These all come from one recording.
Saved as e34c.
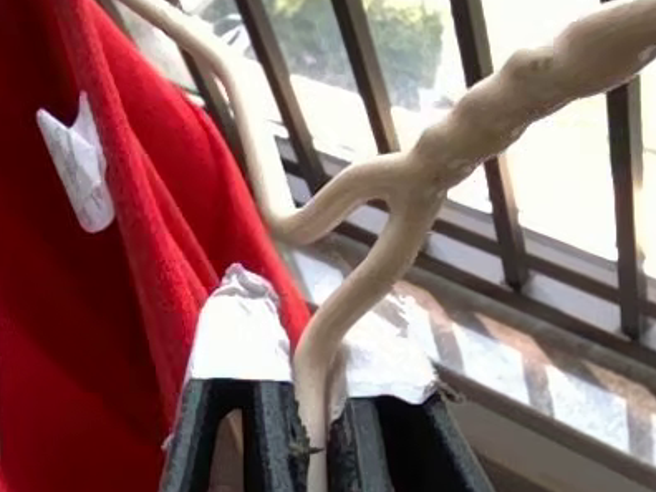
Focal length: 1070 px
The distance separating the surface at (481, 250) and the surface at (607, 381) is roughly 18 cm.
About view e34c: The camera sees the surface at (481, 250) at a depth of 112 cm.
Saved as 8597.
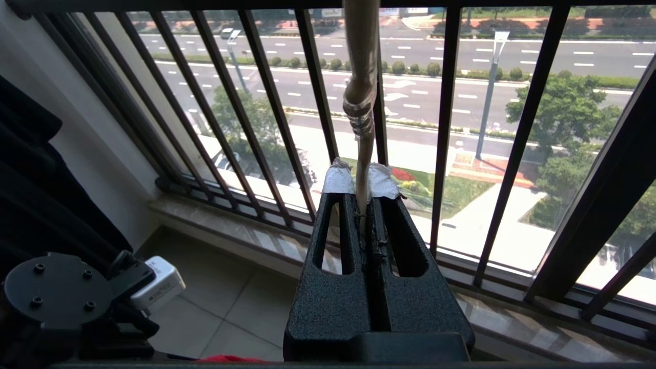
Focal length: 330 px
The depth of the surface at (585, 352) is 80 cm.
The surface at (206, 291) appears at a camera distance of 150 cm.
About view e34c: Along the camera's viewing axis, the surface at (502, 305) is 112 cm out.
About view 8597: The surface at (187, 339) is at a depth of 138 cm.
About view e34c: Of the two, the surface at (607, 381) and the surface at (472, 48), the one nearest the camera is the surface at (472, 48).
